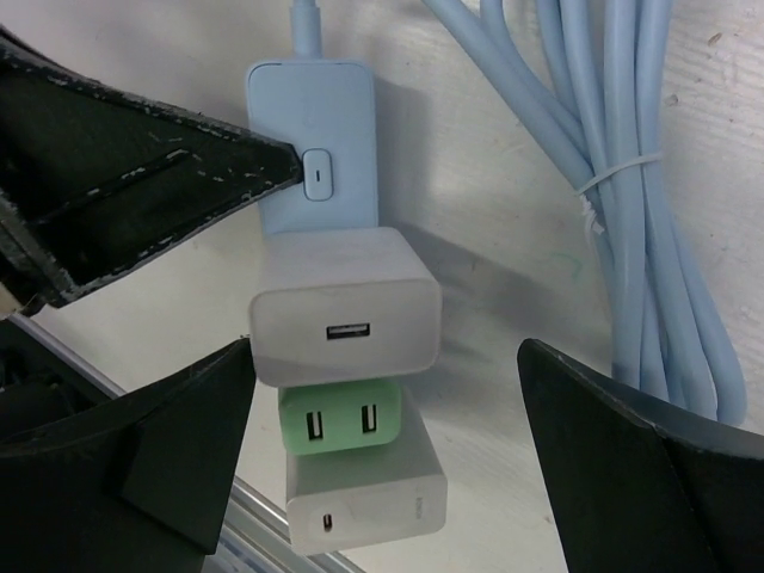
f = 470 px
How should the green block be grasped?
Gently by its sides, avoiding the slots.
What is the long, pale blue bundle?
It is a folded cable held together with a tie.
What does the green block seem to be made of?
Hard plastic.
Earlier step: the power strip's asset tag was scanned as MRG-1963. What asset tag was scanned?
MRG-1963
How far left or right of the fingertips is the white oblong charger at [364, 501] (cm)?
0.8 left
